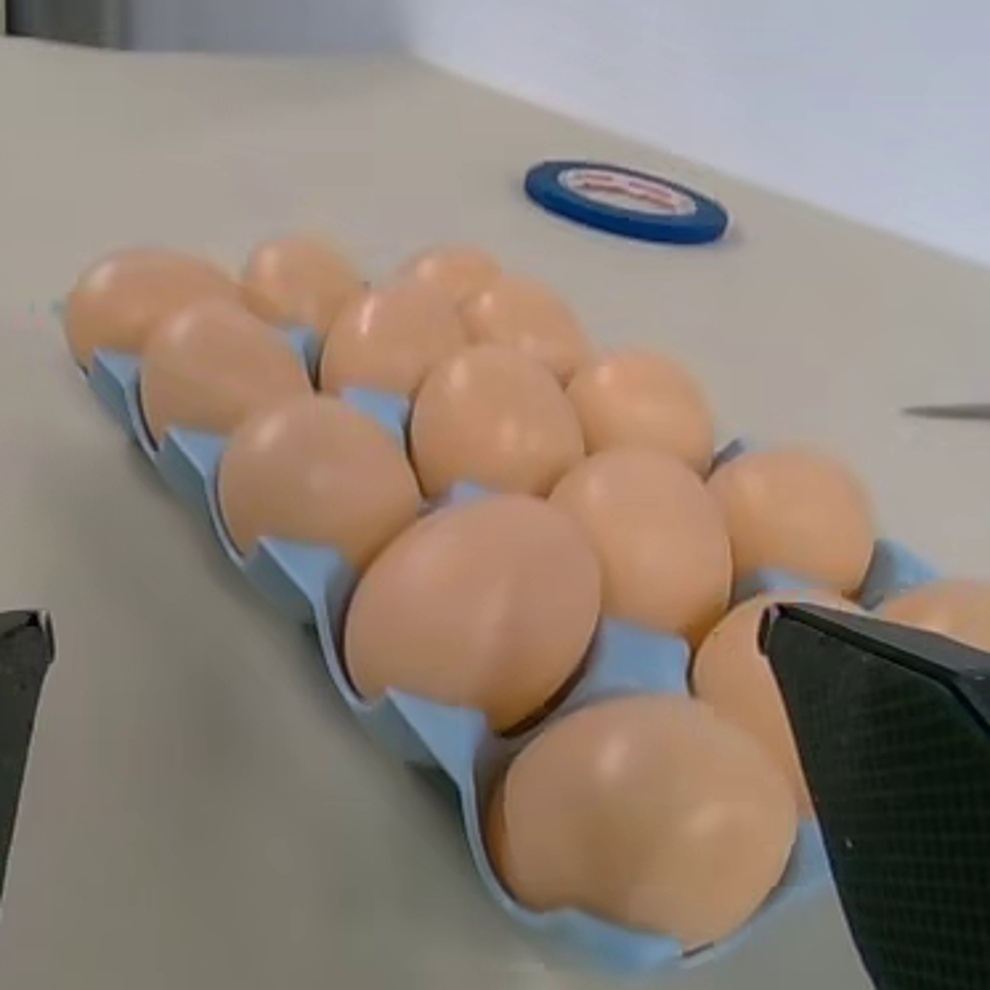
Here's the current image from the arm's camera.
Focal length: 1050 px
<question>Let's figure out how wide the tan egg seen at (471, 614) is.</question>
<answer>I'd estimate 0.043 m.</answer>
